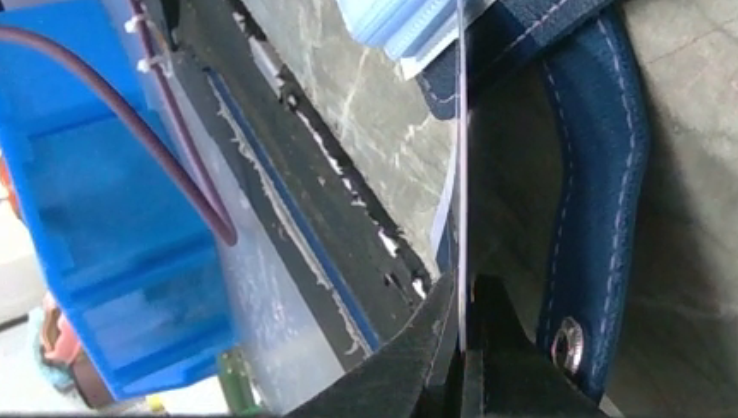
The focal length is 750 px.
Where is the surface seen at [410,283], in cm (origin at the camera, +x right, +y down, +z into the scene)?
(1.2, 2.1, 21.5)

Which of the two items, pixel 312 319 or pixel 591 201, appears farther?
pixel 312 319

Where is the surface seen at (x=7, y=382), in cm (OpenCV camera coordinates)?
(-130.1, 63.5, 299.6)

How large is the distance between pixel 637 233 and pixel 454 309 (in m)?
0.031

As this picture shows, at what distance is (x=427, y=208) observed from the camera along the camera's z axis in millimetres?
183

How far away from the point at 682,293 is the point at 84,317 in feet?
1.786

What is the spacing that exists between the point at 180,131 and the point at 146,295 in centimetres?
15.9

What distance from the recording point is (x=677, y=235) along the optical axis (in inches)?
3.92

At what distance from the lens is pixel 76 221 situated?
577 mm

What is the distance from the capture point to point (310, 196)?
0.281 metres

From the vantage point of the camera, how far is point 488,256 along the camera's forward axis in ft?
0.518

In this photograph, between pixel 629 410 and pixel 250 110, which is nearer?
pixel 629 410

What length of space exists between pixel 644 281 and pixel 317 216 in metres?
0.180

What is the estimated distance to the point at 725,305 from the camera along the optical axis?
0.312ft

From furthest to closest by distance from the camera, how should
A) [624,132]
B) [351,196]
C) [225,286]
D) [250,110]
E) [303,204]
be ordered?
1. [225,286]
2. [250,110]
3. [303,204]
4. [351,196]
5. [624,132]

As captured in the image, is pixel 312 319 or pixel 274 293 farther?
pixel 274 293

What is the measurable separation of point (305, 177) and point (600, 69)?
0.188 metres

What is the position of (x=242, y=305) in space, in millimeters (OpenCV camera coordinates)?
(-93, 73, 593)

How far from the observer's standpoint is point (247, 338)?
643 mm

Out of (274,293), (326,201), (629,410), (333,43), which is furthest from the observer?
(274,293)

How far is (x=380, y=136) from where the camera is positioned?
7.72 inches

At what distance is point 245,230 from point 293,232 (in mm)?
132

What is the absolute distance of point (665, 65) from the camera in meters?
0.090
